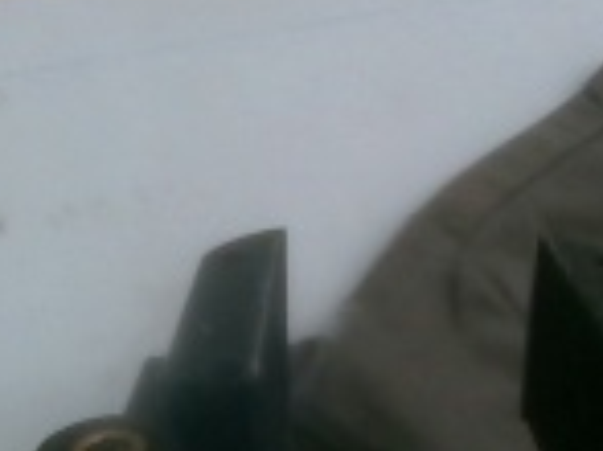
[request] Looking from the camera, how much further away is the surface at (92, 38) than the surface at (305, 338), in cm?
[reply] 3.9 cm.
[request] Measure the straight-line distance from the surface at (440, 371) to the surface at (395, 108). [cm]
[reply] 7.1 cm.
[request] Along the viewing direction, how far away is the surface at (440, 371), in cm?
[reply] 16.9 cm.
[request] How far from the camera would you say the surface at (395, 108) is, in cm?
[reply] 21.4 cm.
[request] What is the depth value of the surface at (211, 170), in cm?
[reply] 19.1 cm.
